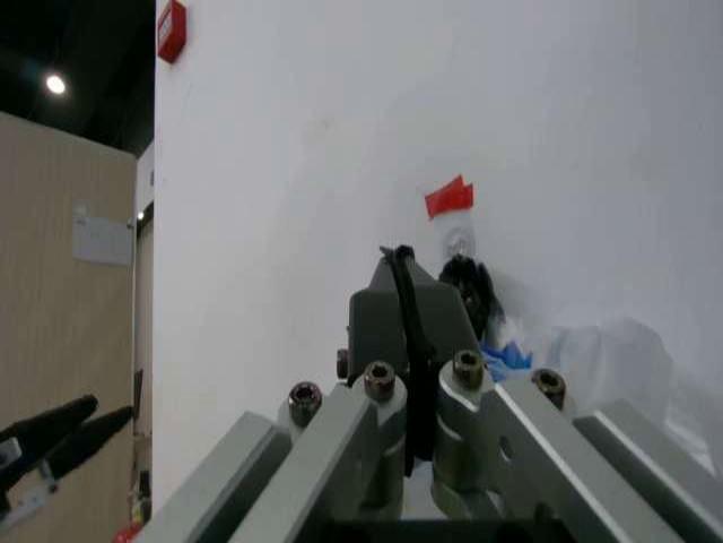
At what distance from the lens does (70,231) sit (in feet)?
6.079

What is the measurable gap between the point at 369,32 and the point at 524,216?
319 millimetres

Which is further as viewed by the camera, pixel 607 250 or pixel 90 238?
pixel 90 238

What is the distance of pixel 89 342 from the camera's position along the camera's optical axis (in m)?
1.839

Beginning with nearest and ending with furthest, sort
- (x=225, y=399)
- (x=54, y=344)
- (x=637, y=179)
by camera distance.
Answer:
(x=637, y=179), (x=225, y=399), (x=54, y=344)

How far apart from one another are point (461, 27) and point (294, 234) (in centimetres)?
33.1

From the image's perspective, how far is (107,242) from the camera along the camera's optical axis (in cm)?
197.0

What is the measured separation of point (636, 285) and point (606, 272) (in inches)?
0.95

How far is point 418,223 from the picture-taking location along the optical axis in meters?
0.460

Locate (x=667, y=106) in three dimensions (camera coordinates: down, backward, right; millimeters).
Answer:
(-110, -316, 270)

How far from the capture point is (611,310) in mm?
326

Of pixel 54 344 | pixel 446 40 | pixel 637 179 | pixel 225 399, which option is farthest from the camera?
pixel 54 344

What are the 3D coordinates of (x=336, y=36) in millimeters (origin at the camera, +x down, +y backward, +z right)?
(-288, -588, -34)

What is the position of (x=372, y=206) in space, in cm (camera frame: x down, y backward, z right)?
(-7.2, -50.9, 2.0)

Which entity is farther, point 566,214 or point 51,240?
point 51,240

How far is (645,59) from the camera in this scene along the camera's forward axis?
1.077ft

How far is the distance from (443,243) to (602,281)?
163 mm

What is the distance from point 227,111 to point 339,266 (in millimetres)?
423

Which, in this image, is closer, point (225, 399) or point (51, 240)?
point (225, 399)

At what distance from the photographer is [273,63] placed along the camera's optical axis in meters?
0.683

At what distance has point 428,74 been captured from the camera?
47.3cm

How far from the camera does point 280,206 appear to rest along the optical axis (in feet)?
2.079

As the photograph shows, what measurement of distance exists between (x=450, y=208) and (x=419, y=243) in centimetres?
4.9
